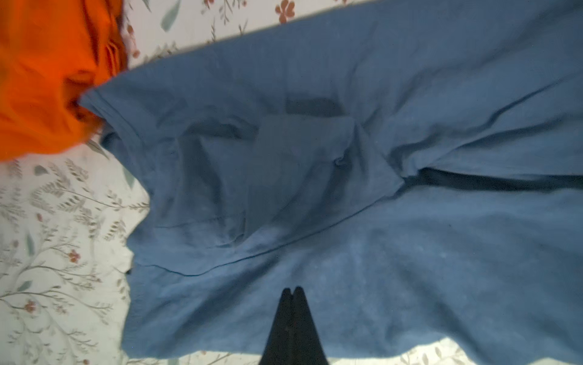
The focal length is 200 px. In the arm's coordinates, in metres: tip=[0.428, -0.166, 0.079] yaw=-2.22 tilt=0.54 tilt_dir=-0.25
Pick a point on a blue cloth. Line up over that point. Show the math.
Blue cloth: pixel (353, 152)
Spot straight below the gripper: (305, 262)
Offset right in the picture ≈ 0.032 m
Offset up in the picture ≈ 0.070 m
Picture right, in the arm's axes = (cos(yaw), sin(yaw)) = (cos(-2.22), sin(-2.22)) = (-0.605, -0.797)
Picture up, in the arm's axes = (-sin(yaw), cos(yaw)) = (0.797, -0.605)
Move = offset right × picture right + offset up × picture up = 0.032 × (-0.605, -0.797) + 0.070 × (0.797, -0.605) = (0.036, -0.068) m
New position = tip + move = (0.428, -0.166) + (0.036, -0.068) = (0.464, -0.234) m
Distance to move = √(0.036² + (-0.068)²) = 0.077 m
Lined up already (within 0.02 m)? 0.077 ≥ 0.02, so no
